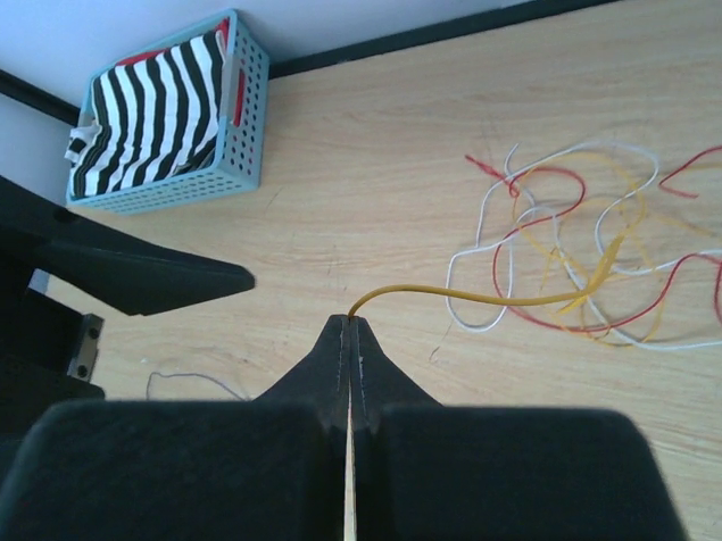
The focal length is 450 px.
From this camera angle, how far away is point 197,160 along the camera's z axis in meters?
0.506

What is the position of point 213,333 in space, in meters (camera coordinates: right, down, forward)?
(-0.183, 0.078, 0.552)

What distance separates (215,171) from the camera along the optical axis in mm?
494

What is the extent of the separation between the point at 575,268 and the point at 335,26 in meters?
0.397

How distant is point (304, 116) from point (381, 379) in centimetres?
50.8

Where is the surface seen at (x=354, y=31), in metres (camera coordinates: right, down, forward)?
(-0.008, -0.291, 0.542)

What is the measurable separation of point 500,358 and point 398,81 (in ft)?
1.028

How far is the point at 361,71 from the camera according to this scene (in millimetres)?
518

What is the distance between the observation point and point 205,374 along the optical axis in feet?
1.789

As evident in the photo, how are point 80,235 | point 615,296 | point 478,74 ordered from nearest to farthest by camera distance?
1. point 80,235
2. point 615,296
3. point 478,74

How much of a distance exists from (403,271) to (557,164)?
0.170 meters

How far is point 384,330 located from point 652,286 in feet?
0.752

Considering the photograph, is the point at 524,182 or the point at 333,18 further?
the point at 333,18

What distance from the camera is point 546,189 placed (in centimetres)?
39.0

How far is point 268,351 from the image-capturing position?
504 millimetres

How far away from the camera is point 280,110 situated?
0.568m

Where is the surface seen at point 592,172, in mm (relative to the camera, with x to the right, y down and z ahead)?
(196, -83, 374)

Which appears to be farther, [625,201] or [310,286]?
[310,286]

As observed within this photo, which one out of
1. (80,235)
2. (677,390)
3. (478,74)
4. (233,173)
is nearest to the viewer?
(80,235)

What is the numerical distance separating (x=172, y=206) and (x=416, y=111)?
0.368 metres

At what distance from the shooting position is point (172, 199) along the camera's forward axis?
595 mm

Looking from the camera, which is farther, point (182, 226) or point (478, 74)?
point (182, 226)

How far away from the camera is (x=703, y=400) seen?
0.310m
